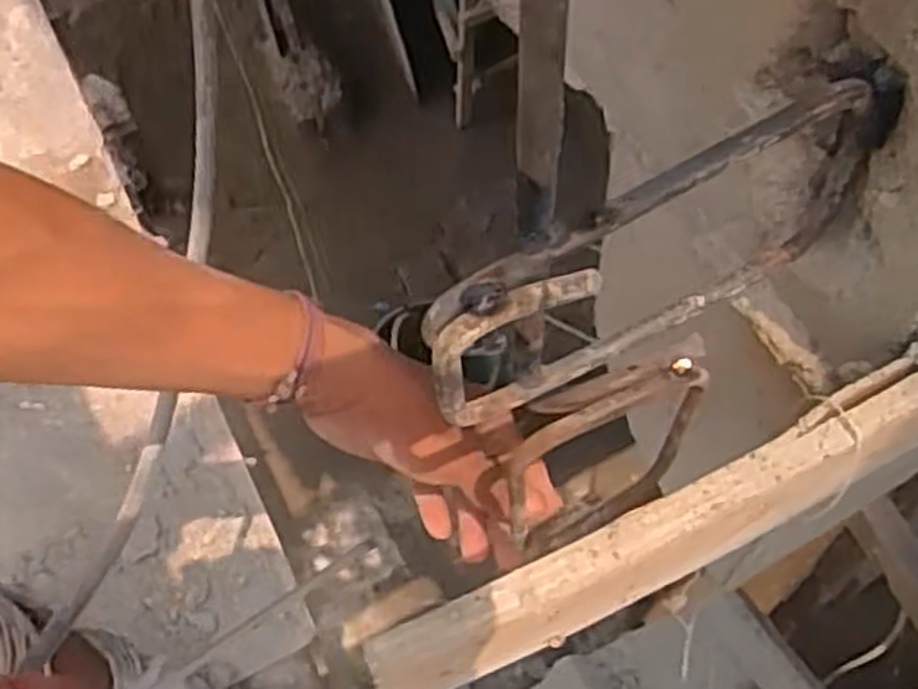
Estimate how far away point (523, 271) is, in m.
0.29
